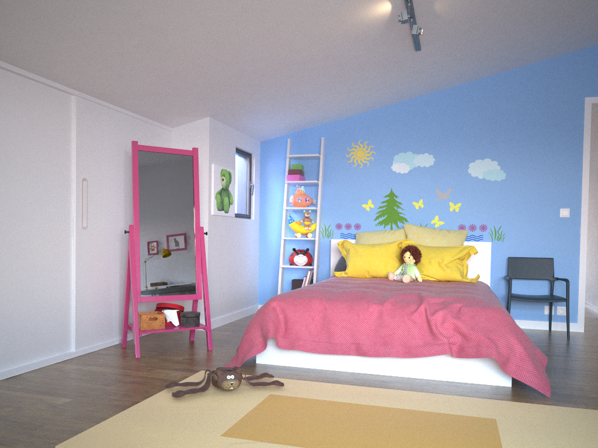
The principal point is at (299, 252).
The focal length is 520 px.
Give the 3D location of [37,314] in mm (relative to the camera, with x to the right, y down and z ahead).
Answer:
(-1596, 377, 3159)

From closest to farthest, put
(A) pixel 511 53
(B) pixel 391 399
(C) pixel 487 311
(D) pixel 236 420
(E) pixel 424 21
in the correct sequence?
1. (D) pixel 236 420
2. (B) pixel 391 399
3. (C) pixel 487 311
4. (E) pixel 424 21
5. (A) pixel 511 53

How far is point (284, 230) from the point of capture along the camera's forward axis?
5.29 meters

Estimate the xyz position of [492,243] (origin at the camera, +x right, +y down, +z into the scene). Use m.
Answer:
(1.84, -0.08, 4.93)

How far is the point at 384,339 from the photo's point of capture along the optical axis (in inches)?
120

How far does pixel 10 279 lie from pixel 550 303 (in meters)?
4.34

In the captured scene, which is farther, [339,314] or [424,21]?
[424,21]

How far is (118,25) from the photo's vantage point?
2.72 metres

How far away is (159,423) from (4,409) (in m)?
0.78

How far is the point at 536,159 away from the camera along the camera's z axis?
480cm

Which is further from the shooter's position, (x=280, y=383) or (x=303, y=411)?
(x=280, y=383)

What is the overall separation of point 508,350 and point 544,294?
231cm

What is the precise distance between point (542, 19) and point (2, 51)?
358 cm

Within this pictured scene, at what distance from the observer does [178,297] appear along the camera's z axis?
375 cm

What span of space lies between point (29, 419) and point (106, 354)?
1245mm

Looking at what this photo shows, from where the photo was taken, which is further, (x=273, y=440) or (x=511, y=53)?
(x=511, y=53)

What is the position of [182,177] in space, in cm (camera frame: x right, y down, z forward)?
(-86, -56, 383)

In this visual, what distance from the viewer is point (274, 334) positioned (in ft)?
10.3

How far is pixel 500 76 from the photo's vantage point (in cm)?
488

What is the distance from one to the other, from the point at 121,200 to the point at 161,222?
42 centimetres

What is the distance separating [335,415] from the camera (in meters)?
2.39

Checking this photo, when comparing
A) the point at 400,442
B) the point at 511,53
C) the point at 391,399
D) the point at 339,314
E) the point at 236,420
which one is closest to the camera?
the point at 400,442

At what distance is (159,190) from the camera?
373cm
